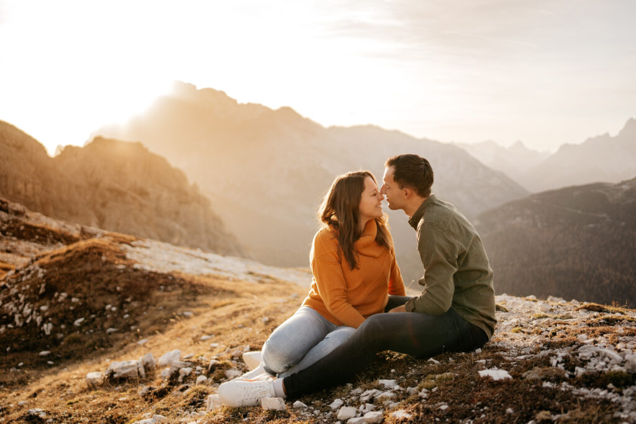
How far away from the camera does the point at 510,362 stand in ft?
15.7

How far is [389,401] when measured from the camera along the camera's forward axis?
181 inches

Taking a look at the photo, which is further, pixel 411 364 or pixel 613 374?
pixel 411 364

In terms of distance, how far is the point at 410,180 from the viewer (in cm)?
532

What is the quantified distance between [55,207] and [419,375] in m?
50.0

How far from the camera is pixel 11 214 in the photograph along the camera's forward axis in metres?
23.6

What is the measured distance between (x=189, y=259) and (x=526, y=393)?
101 ft

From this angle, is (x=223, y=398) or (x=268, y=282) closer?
(x=223, y=398)

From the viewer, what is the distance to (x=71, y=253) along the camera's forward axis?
1856 centimetres

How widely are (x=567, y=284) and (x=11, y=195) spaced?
7003 centimetres

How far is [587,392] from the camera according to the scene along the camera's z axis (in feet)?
12.0

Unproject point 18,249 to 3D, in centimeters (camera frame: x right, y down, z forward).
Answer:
(-1940, 246, 2373)

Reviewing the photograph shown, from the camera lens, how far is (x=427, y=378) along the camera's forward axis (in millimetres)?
4852

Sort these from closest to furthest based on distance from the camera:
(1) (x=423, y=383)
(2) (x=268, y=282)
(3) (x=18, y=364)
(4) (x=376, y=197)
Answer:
(1) (x=423, y=383) < (4) (x=376, y=197) < (3) (x=18, y=364) < (2) (x=268, y=282)

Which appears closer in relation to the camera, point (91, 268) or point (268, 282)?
point (91, 268)

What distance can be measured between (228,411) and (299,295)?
34.7 ft

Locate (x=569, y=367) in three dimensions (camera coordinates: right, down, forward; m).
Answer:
(2.93, 1.81, 4.27)

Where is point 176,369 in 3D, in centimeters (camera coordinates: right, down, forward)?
(-299, 332, 774)

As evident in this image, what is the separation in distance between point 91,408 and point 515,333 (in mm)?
7744

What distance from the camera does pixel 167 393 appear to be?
7098mm

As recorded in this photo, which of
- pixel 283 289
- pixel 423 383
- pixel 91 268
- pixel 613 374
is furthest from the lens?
pixel 283 289

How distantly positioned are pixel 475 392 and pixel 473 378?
0.33 metres

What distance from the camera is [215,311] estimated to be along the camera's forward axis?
46.0 ft
